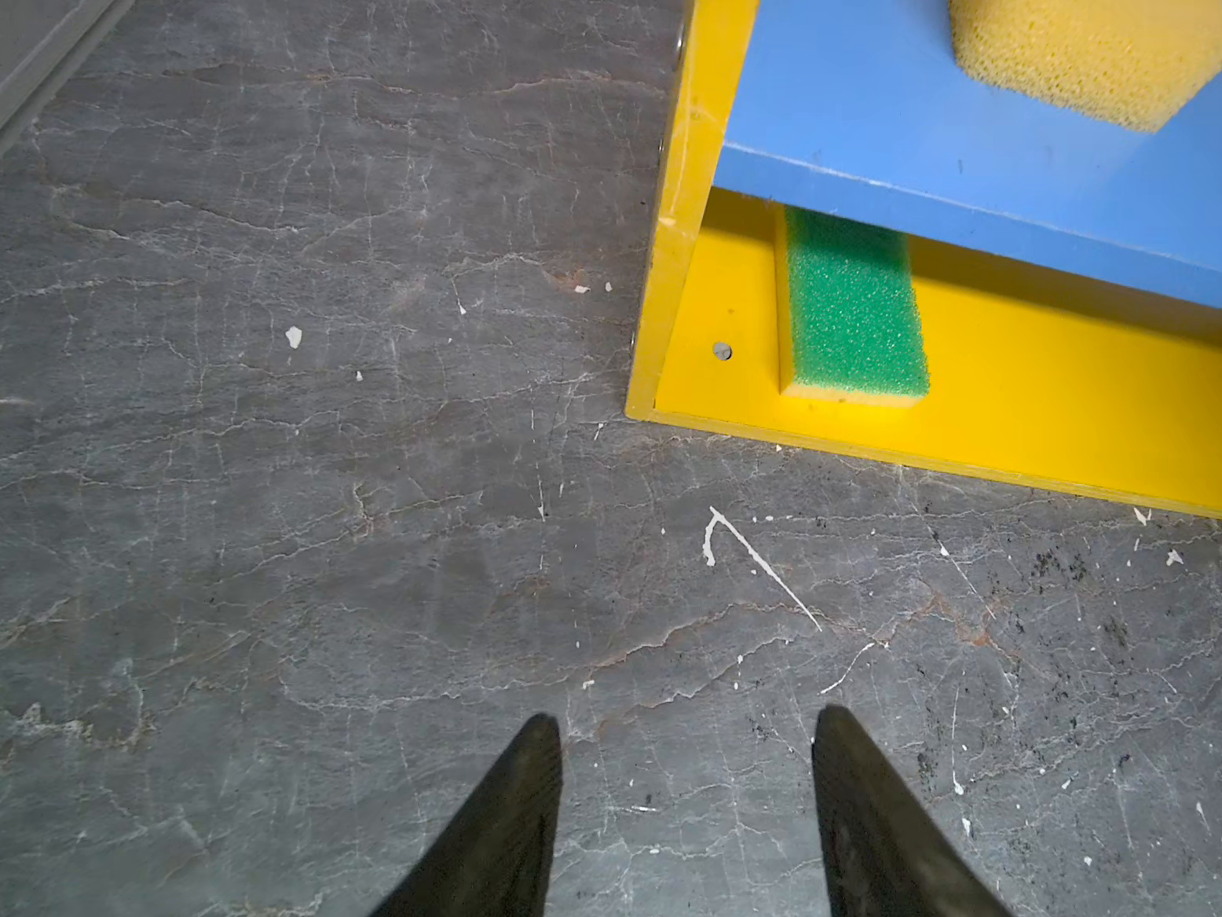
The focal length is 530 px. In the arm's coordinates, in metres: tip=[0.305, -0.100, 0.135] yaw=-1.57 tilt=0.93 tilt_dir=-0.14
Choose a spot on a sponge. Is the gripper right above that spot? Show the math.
Sponge: at (1117, 60)
Going straight down, the gripper lands at: (627, 737)
Offset right in the picture ≈ 0.115 m
Offset up in the picture ≈ 0.156 m
Picture right, in the arm's axes = (cos(yaw), sin(yaw)) = (cos(-1.57), sin(-1.57)) = (0.001, -1.000)
Picture up, in the arm's axes = (-sin(yaw), cos(yaw)) = (1.000, 0.001)
Move = offset right × picture right + offset up × picture up = 0.115 × (0.001, -1.000) + 0.156 × (1.000, 0.001) = (0.156, -0.115) m
Target = tip + move = (0.305, -0.100) + (0.156, -0.115) = (0.461, -0.215) m
Length of the move = √(0.156² + (-0.115)²) = 0.194 m
Lined up (within 0.02 m)? 0.194 ≥ 0.02, so no
